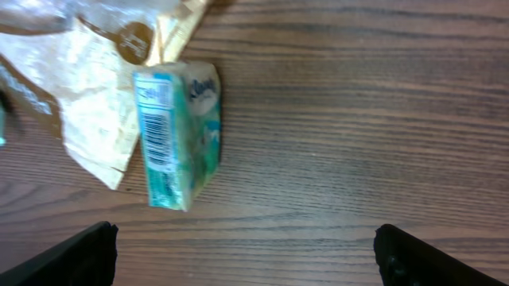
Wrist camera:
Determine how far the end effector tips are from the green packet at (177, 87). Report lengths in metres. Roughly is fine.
0.07

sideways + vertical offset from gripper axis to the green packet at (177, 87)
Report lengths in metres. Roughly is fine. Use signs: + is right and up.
[-0.03, 0.05]

